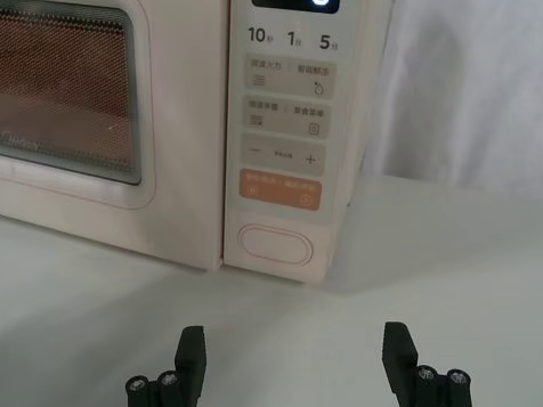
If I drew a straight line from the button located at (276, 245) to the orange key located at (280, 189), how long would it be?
4.7 centimetres
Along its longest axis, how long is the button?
5.8 centimetres
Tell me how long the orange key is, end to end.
5.8 centimetres
